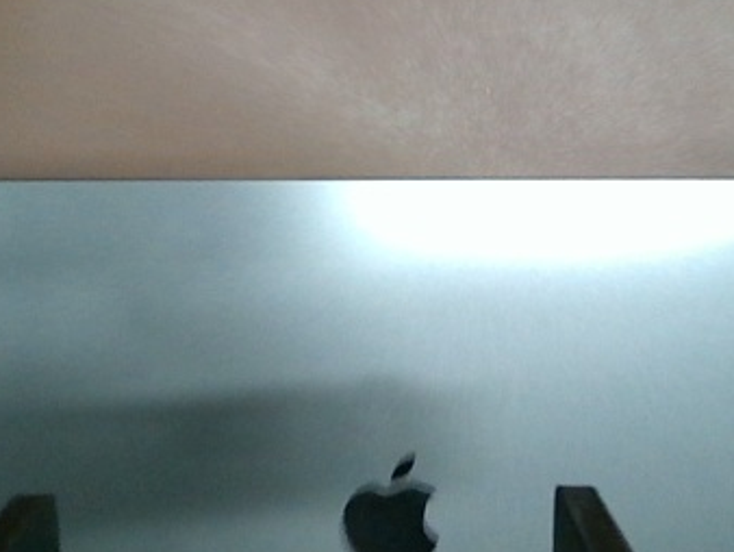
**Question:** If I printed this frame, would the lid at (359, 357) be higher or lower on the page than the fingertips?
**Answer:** In the frame, the lid at (359, 357) appears higher than the fingertips.

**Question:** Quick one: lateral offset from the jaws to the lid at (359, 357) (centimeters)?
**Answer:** Just about 0.9cm right.

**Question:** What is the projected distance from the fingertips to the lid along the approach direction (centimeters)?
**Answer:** 10.6cm forward.

